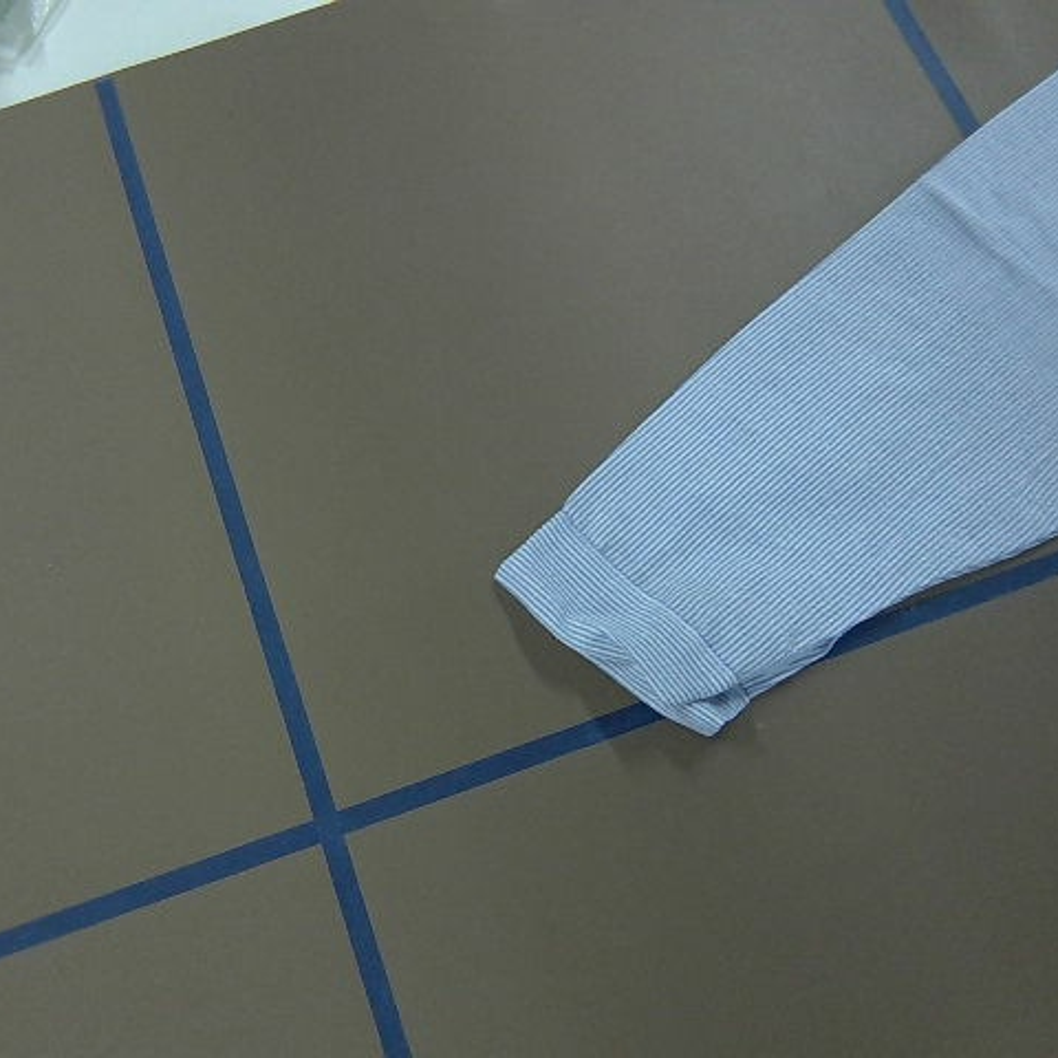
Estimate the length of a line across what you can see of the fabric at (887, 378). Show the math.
True span ≈ 15.6 cm
Edge pixels: (805, 281), (1030, 546)
Span in the image = √((1030 - 805)² + (546 - 281)²) = 348 px
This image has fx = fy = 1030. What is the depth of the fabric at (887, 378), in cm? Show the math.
Distance from the camera = focal length × true span / span in the image = 1030 × 15.6 / 348 = 46.2 cm
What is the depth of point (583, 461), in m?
0.470
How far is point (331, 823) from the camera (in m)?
0.431
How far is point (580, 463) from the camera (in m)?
0.470
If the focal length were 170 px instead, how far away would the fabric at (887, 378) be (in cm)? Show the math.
Distance from the camera = focal length × true span / span in the image = 170 × 15.6 / 348 = 7.6 cm
